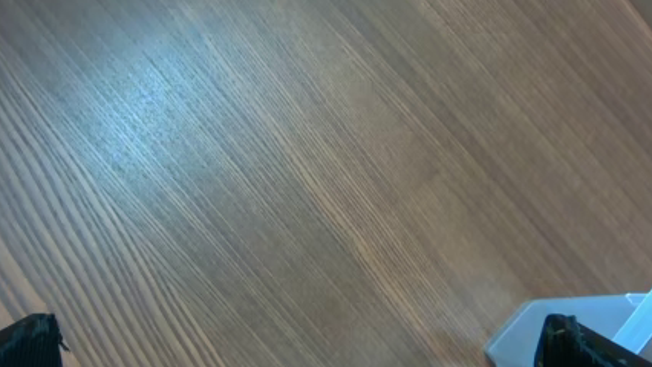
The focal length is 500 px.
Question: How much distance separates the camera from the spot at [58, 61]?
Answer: The spot at [58, 61] sits about 35.1cm away.

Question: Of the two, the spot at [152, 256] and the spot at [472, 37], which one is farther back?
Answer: My answer is the spot at [472, 37].

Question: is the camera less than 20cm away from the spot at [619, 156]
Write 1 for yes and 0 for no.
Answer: 0

